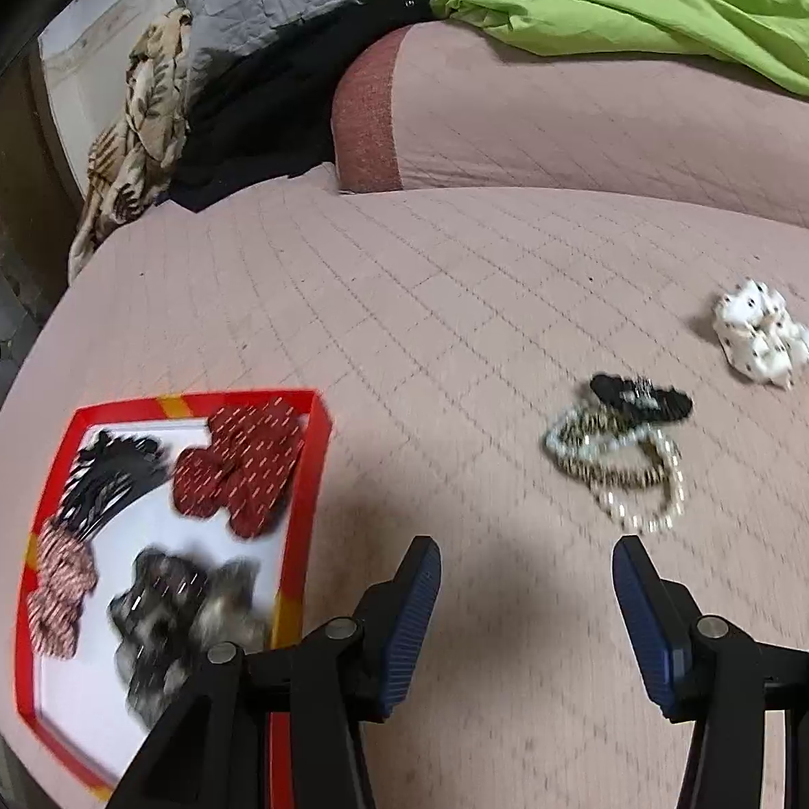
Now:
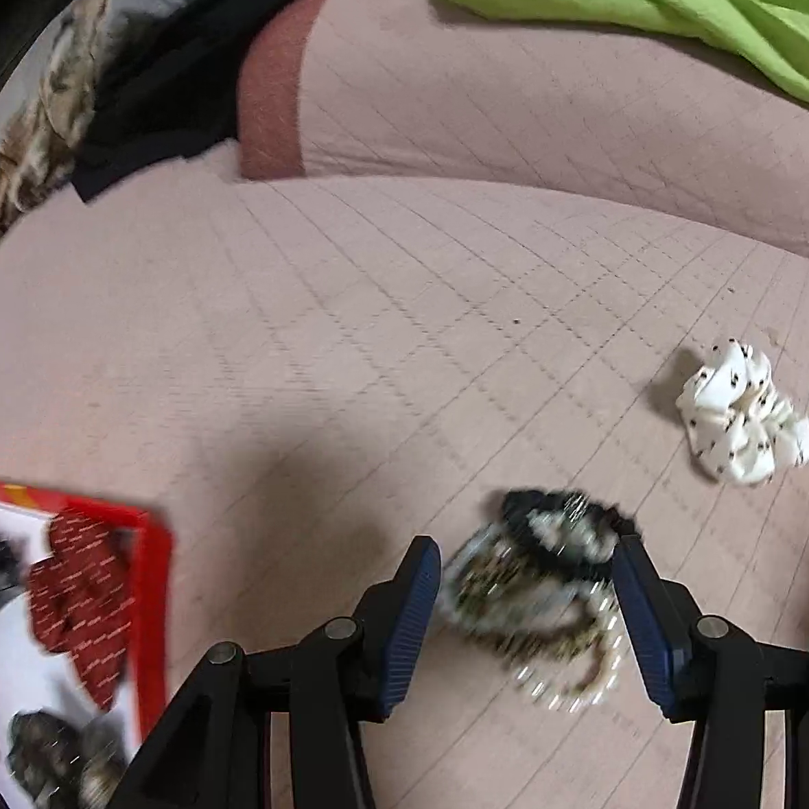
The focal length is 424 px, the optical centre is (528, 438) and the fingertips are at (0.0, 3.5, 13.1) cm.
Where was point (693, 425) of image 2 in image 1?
[727, 344]
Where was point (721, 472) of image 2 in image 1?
[750, 369]
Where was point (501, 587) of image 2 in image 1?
[591, 439]
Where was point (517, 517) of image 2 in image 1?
[601, 391]
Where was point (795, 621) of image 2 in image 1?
out of view
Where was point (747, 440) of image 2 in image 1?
[768, 347]
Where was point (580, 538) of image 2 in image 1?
[648, 406]
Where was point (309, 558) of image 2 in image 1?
[447, 426]
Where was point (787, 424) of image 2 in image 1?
[798, 336]
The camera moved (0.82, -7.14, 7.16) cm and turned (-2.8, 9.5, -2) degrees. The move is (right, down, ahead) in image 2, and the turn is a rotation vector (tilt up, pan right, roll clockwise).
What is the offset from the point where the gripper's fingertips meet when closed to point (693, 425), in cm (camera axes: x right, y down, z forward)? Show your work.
In image 1: (727, 344)
Lens distortion: too large to triangulate
Depth by eye ≈ 22.3 cm
Right of the camera ≈ 9.2 cm
Down from the camera ≈ -0.7 cm
Offset = (right, down, depth) - fingertips = (9.2, -0.7, 22.3) - (0.0, 3.5, 13.1) = (9.2, -4.2, 9.2) cm
Would the fingertips close on that exact spot? no
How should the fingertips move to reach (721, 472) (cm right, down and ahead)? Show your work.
In image 1: (750, 369)
Lens distortion: too large to triangulate
Depth by eye ≈ 20.0 cm
Right of the camera ≈ 9.8 cm
Down from the camera ≈ 1.7 cm
Offset = (right, down, depth) - fingertips = (9.8, 1.7, 20.0) - (0.0, 3.5, 13.1) = (9.8, -1.8, 6.9) cm
Would the fingertips close on that exact spot? no
